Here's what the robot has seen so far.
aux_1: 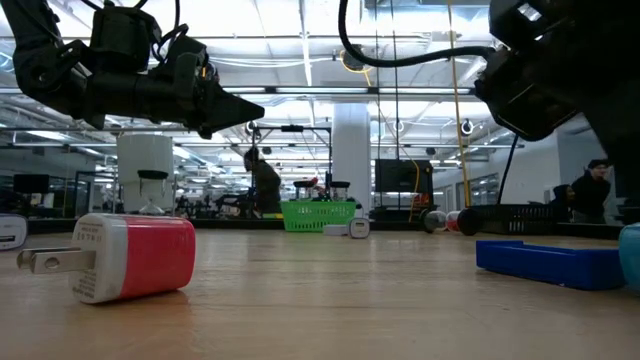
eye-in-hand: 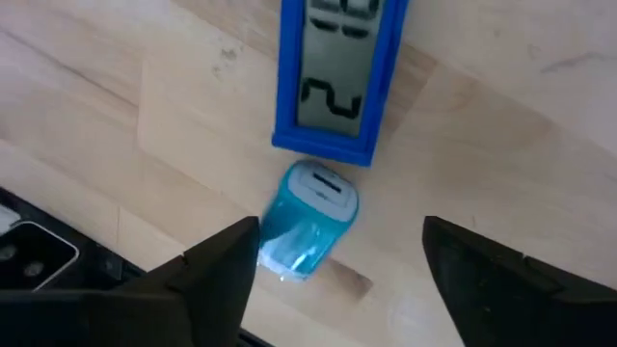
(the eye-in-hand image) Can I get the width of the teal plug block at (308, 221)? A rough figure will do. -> Approx. 1 inch.
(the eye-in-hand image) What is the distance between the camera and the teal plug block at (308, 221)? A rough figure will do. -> Approx. 4 inches.
